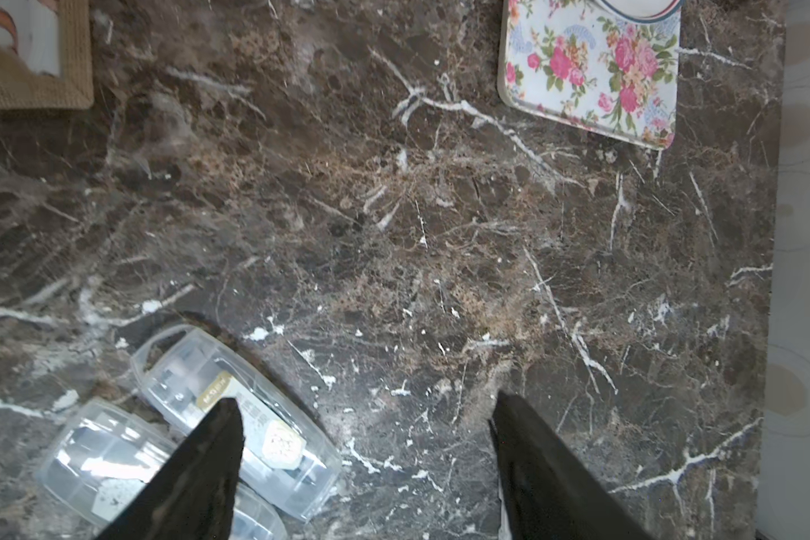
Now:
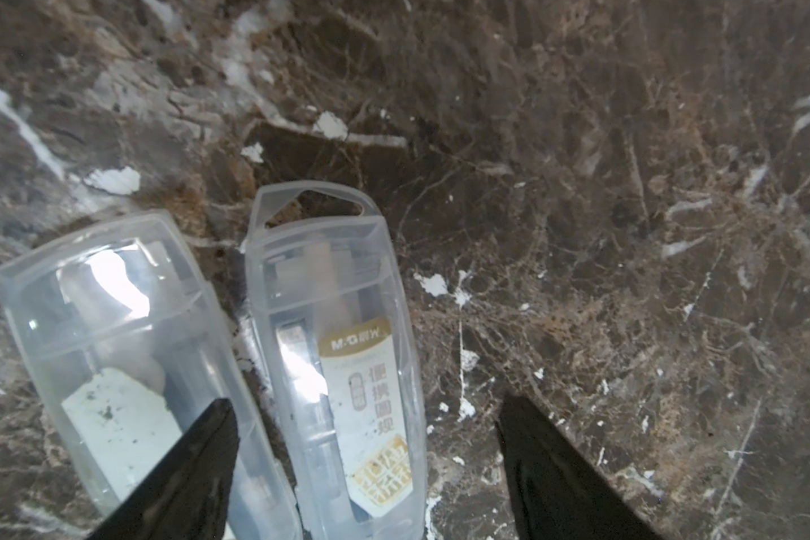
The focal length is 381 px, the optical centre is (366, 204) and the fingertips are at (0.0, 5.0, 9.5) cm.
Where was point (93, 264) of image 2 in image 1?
[74, 441]
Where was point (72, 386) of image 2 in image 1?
[92, 500]
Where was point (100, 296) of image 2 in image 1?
[84, 452]
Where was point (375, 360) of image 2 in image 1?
[233, 393]
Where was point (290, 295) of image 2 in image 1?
[171, 393]
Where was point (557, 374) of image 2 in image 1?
[370, 326]
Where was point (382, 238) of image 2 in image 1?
[201, 337]
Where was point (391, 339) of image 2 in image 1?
[234, 378]
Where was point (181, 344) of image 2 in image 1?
[134, 449]
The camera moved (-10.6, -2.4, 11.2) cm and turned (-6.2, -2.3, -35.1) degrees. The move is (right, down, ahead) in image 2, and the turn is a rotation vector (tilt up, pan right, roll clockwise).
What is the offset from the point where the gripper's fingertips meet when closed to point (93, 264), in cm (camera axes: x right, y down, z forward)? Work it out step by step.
In image 1: (74, 441)
Lens distortion: small, but non-square pixels can throw off triangulation
Depth ≈ 8.9 cm
Right of the camera = (x - centre x) · depth / focal length = (93 - 366) · 8.9 / 381 = -6.4 cm
Down from the camera = (y - centre y) · depth / focal length = (264 - 204) · 8.9 / 381 = 1.4 cm
Offset = (right, down, depth) - fingertips = (-6.4, 1.4, 8.9) - (0.0, 5.0, 9.5) = (-6.4, -3.6, -0.6) cm
Between the fingers? no
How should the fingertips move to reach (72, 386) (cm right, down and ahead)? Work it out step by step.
In image 1: (92, 500)
Lens distortion: small, but non-square pixels can throw off triangulation
Depth ≈ 9.2 cm
Right of the camera ≈ -7.1 cm
Down from the camera ≈ 4.1 cm
Offset = (right, down, depth) - fingertips = (-7.1, 4.1, 9.2) - (0.0, 5.0, 9.5) = (-7.1, -0.9, -0.3) cm
Between the fingers? no
